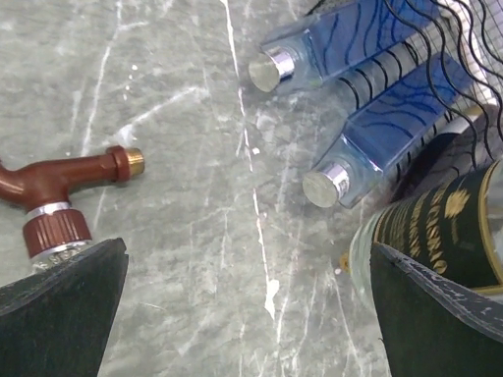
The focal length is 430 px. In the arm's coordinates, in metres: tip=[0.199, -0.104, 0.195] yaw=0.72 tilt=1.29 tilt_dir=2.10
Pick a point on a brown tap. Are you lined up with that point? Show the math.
Brown tap: pixel (37, 186)
Where the gripper would land if lowered vertically: (106, 298)
Gap right in the image: about -0.057 m
Gap up in the image: about 0.062 m
Image right, in the arm's axes = (cos(yaw), sin(yaw)) = (cos(0.72), sin(0.72)) = (0.752, 0.659)
Image up, in the arm's axes = (-sin(yaw), cos(yaw)) = (-0.659, 0.752)
Move = gap right * image right + gap up * image up = -0.057 * (0.752, 0.659) + 0.062 * (-0.659, 0.752) = (-0.084, 0.009) m
New position = tip + move = (0.199, -0.104) + (-0.084, 0.009) = (0.115, -0.095) m
Distance to move = sqrt((-0.084)^2 + 0.009^2) = 0.084 m
Lined up (within 0.02 m)? 0.084 >= 0.02, so no
